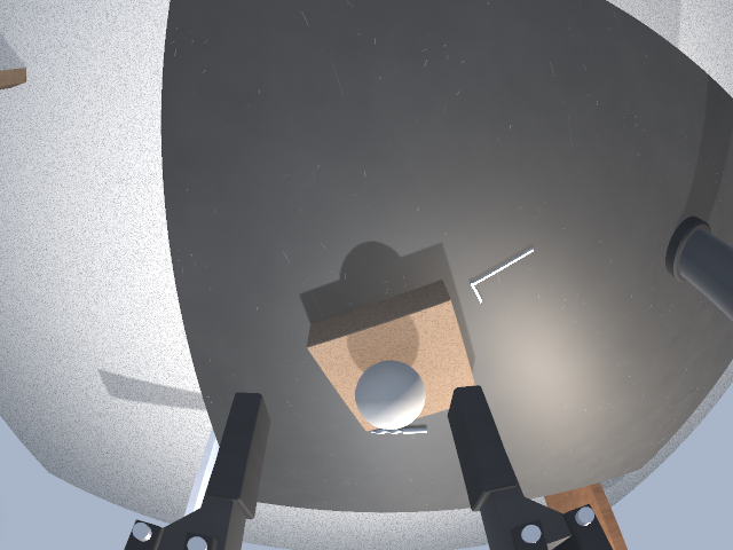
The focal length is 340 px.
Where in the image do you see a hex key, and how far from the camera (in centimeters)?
[495, 270], 31.8 centimeters

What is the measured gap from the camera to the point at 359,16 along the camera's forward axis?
8.24 inches

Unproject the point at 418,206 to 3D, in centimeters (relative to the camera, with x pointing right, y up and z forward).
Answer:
(4.6, 6.0, 28.9)

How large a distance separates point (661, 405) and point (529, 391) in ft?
1.421

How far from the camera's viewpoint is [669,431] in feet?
1.888

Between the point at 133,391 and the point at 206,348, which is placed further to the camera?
the point at 133,391

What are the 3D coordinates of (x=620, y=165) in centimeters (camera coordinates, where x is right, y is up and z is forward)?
(26.1, 11.2, 26.5)

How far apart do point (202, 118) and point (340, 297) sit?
214 mm

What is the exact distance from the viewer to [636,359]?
40.7 cm

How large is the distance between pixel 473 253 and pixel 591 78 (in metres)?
0.211

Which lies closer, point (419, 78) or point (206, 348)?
point (419, 78)

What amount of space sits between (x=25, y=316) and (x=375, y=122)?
2590 millimetres

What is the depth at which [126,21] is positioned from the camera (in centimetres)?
76.5

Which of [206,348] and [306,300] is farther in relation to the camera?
[206,348]

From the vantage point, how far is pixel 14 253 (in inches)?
46.92

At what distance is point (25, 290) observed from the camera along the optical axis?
131.3 centimetres

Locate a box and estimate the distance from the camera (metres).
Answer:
(395, 336), 0.312 metres

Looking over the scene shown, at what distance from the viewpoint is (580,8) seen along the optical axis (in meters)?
0.192

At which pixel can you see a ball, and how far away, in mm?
[389, 394], 273 mm

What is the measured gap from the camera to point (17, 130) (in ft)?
2.887
